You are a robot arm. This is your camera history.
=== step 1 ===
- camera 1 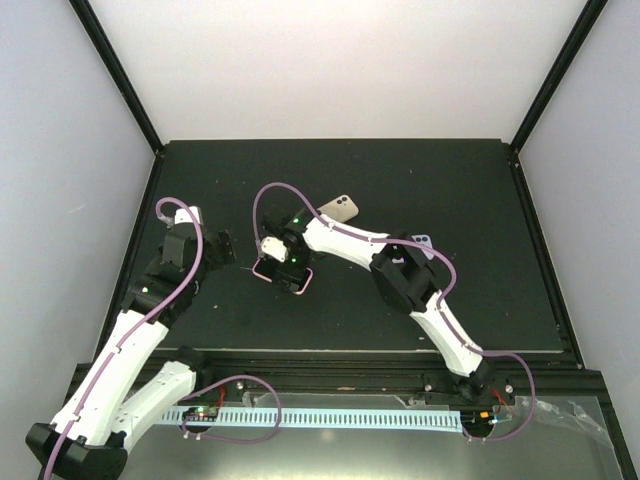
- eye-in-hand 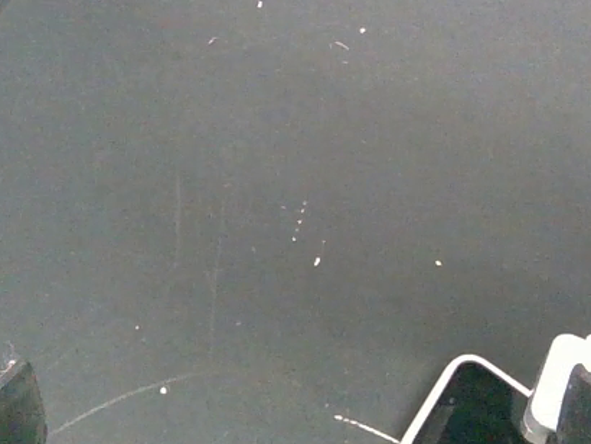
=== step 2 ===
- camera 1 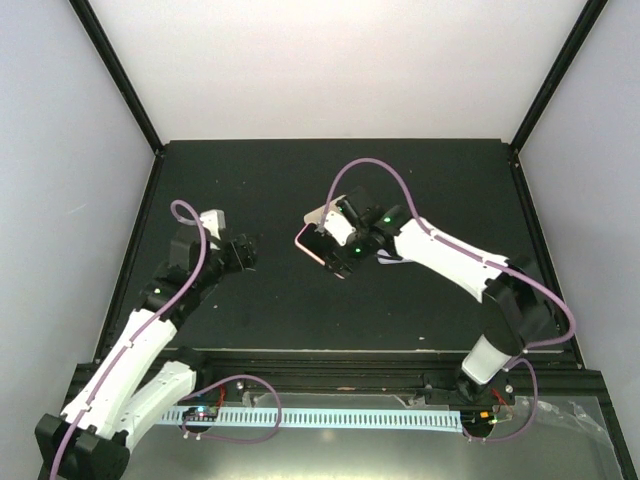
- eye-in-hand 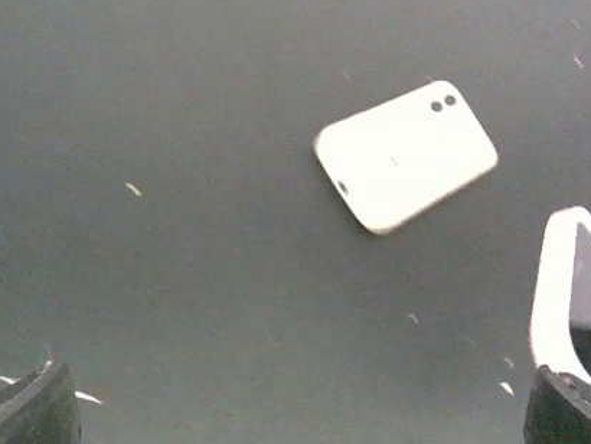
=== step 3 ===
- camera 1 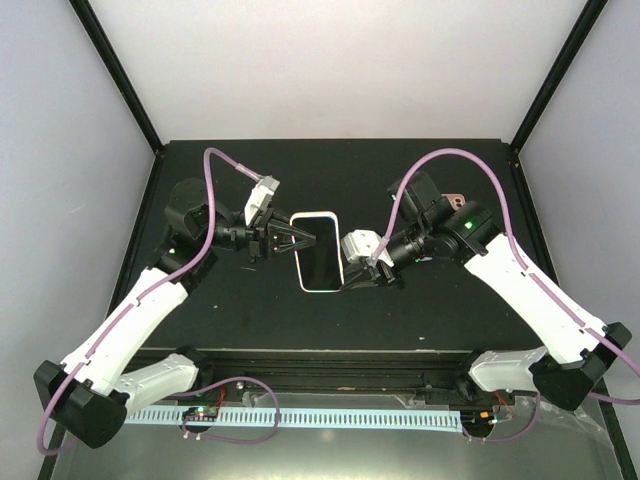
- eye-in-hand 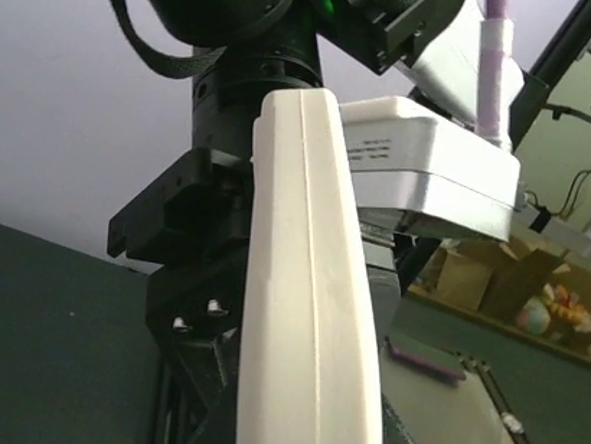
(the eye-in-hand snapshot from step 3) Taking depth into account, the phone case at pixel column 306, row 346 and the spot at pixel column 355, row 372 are 0.6 cm apart.
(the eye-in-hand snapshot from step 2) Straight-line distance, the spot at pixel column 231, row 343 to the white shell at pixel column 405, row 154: 18.4 cm.
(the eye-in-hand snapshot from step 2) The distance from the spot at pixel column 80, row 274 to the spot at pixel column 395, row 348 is 18.6 cm.
